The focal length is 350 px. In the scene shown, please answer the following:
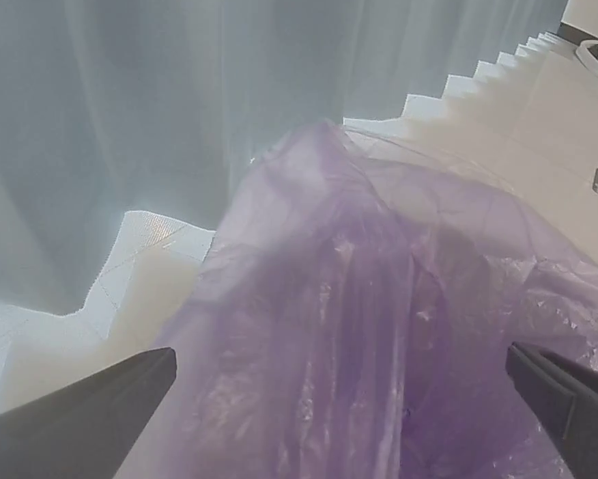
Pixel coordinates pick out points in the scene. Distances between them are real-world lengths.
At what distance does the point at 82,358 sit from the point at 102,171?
0.681 feet

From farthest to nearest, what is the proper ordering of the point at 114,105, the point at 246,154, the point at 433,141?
the point at 433,141, the point at 246,154, the point at 114,105

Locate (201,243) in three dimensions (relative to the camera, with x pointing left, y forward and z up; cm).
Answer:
(13.5, 49.1, -0.7)

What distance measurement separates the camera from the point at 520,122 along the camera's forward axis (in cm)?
74.1

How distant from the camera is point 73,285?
34.1 cm

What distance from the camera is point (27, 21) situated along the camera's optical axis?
19.7cm

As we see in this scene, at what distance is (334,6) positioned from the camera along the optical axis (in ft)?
1.203

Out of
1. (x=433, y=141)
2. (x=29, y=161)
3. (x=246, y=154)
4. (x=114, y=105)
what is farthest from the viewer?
(x=433, y=141)

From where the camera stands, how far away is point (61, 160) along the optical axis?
11.26 inches

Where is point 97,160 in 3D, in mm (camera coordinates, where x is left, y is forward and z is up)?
(210, 336, 74)

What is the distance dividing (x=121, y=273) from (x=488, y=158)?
683mm

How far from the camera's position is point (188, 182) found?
0.396 meters

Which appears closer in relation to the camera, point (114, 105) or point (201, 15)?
point (201, 15)

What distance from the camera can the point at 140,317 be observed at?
0.407m

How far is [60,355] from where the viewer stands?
1.193ft

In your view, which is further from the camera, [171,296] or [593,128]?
[593,128]

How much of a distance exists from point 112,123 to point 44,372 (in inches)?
11.21

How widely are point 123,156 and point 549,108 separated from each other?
1.044 metres

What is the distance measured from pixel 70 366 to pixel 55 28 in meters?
0.339

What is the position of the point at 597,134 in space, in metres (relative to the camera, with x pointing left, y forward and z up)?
(-0.829, 0.751, 0.264)

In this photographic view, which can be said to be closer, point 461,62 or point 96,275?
point 96,275

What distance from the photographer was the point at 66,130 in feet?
0.917

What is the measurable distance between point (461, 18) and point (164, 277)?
28.81 inches
